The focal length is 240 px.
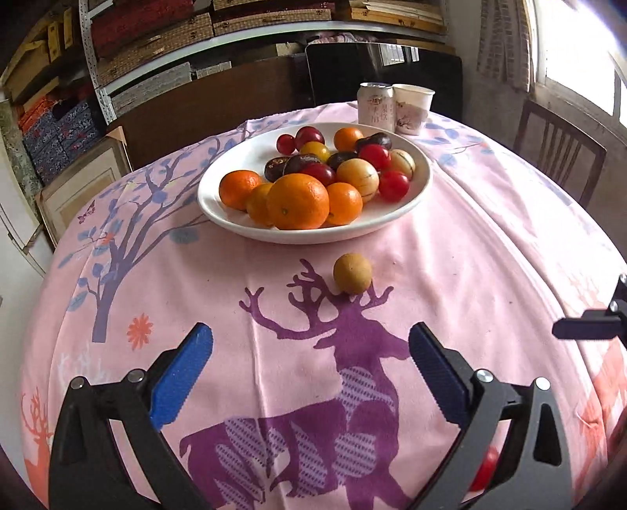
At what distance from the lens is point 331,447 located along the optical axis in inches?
4.05

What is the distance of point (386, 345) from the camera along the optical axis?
140 millimetres

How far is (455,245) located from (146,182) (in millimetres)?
477

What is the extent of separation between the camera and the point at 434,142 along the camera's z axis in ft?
1.047

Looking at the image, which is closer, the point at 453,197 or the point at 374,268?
the point at 374,268

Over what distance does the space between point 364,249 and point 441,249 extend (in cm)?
6.9

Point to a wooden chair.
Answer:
(556,153)

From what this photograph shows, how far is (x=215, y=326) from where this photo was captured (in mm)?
160

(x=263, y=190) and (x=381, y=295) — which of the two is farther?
(x=263, y=190)

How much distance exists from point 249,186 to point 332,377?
0.172 metres

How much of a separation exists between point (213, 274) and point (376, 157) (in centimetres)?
18.4

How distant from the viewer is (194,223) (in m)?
0.246

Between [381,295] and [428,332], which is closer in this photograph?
[428,332]

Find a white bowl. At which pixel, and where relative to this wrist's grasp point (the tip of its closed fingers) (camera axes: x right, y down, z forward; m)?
[220,204], offset (-0.091, -0.089, 0.098)

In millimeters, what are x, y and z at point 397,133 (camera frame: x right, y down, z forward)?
(151, -215, 354)

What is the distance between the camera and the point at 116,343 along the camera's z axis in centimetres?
15.3

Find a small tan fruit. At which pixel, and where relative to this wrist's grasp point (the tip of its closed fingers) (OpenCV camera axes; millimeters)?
(353,274), offset (28, -25, 23)

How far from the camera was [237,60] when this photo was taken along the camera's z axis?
0.825m

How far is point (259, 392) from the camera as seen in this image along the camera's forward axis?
0.128 meters

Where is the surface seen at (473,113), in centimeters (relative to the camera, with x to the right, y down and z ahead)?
(102.0, -90.1, 104.0)

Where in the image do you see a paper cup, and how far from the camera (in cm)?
(412, 109), 31.1 cm
